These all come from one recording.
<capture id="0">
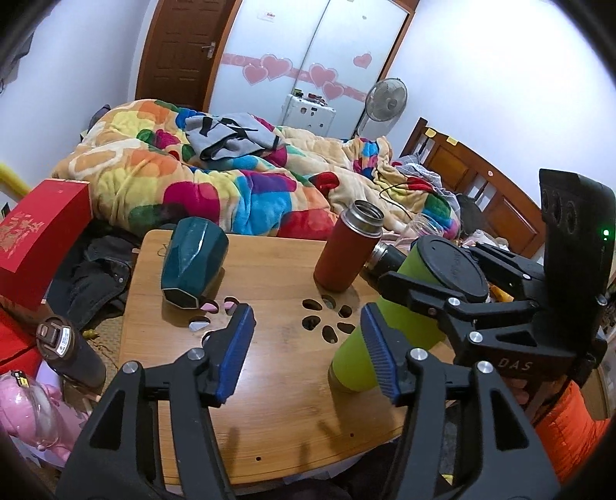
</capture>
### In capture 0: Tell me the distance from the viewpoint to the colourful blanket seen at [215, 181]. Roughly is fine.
505 mm.

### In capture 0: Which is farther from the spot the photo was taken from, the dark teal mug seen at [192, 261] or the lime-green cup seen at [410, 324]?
The dark teal mug.

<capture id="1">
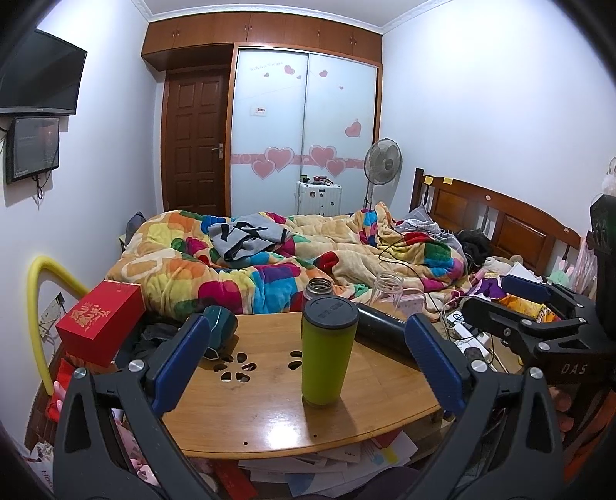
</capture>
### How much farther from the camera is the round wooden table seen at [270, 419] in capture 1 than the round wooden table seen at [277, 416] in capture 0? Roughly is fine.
94 mm.

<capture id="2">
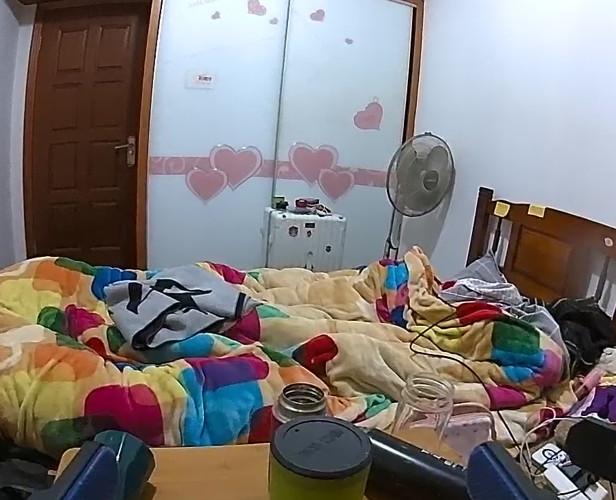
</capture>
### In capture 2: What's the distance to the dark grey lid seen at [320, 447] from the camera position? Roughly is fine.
239 mm.

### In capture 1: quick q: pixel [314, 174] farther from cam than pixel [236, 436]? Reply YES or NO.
YES.

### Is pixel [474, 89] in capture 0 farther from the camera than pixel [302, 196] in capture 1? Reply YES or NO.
NO.

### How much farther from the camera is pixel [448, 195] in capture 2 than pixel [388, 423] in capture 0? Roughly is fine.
1999 mm.

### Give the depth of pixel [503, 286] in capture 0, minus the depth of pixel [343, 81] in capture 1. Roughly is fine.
-1869 mm.

